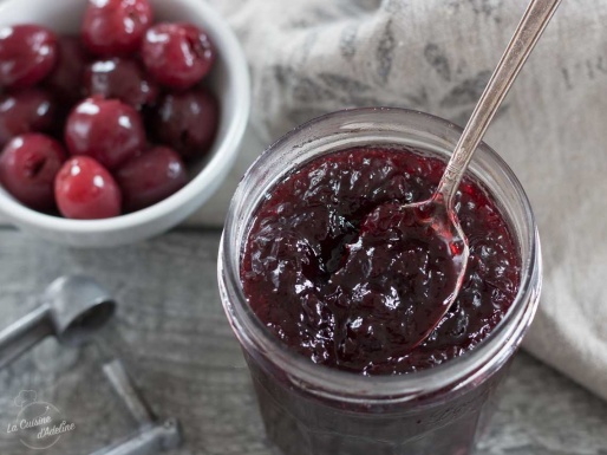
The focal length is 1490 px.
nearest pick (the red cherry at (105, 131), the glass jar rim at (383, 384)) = The glass jar rim
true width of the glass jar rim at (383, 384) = 0.074 metres
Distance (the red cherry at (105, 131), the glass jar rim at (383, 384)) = 0.136 metres
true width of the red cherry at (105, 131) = 0.019 metres
